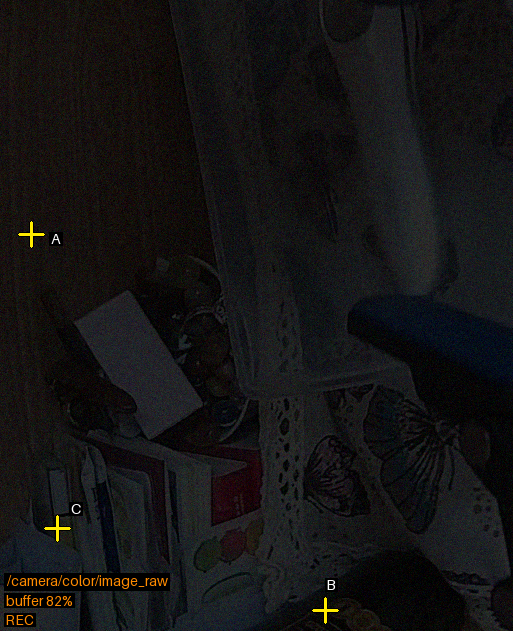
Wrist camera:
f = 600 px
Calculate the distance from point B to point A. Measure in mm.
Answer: 262 millimetres
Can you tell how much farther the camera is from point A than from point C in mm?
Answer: 50 millimetres
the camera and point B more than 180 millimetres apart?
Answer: yes
